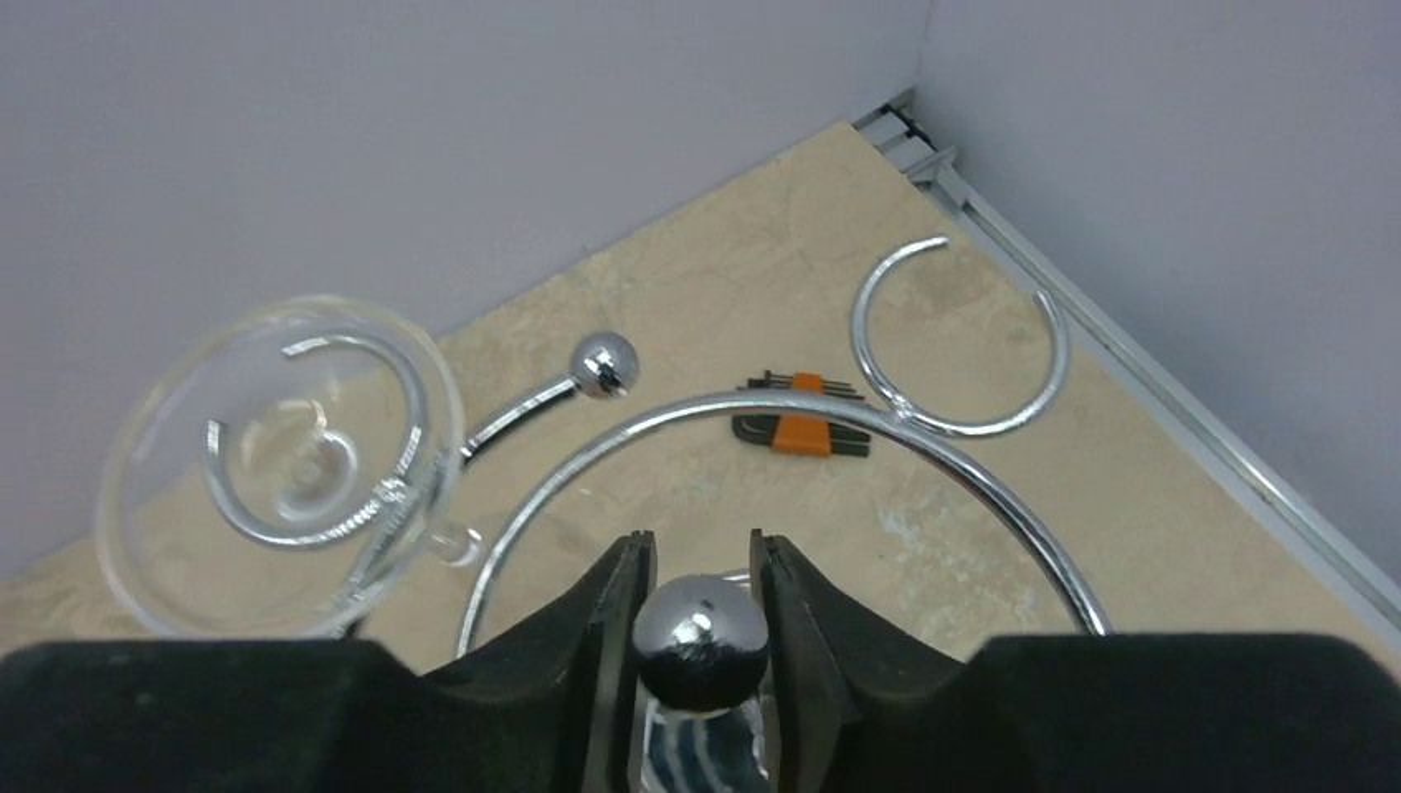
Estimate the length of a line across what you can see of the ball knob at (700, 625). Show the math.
Real size ≈ 1.9 cm
Opposite edges: (700, 575), (700, 712)
Size in the image = 712 - 575 = 137 px
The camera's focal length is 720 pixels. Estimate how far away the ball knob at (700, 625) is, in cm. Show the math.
Distance from the camera = focal length * real size / size in the image = 720 * 1.9 / 137 = 10.0 cm
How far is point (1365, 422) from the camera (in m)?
0.35
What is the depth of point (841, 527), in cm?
38.3
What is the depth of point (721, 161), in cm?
47.6
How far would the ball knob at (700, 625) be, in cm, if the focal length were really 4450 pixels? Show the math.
Distance from the camera = focal length * real size / size in the image = 4450 * 1.9 / 137 = 61.7 cm
